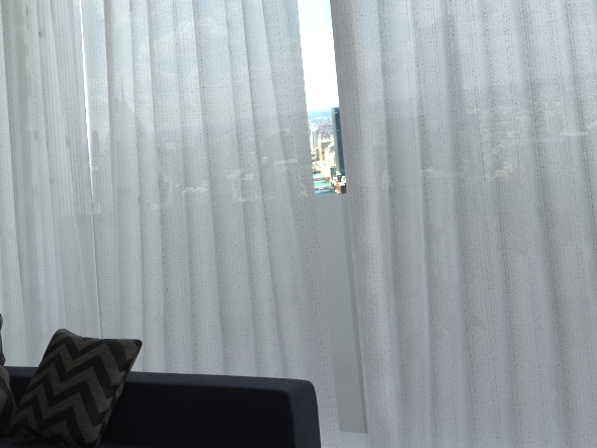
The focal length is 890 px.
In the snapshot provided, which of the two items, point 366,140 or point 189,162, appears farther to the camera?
point 189,162

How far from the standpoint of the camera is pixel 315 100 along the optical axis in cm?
350

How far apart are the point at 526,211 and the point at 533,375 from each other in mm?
528

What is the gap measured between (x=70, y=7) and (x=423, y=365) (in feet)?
7.18

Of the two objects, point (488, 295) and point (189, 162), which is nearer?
point (488, 295)

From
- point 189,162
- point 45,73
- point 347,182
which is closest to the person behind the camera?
point 347,182

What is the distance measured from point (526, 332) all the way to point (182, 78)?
1662 millimetres

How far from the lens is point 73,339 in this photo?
3134 mm

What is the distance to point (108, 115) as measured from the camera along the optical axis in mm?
3897

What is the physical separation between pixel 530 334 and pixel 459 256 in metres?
0.33

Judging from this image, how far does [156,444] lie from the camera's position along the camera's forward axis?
9.83 ft

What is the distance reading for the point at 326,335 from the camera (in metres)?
3.41

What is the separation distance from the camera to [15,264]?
4.21 m

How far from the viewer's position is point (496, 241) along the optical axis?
9.98 ft

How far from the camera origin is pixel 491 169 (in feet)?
9.95

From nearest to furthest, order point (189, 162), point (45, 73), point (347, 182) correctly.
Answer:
point (347, 182) → point (189, 162) → point (45, 73)

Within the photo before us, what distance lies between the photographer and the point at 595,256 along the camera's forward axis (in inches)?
113

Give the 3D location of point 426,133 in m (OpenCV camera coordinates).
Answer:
(0.44, -0.31, 3.12)

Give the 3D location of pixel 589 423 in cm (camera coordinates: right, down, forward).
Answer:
(90, 61, 295)

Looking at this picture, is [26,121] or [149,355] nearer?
[149,355]

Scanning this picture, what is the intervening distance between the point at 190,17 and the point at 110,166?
2.49 ft

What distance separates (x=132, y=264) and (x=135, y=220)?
0.19m

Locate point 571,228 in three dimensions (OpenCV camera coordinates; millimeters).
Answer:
(861, 8, 2949)
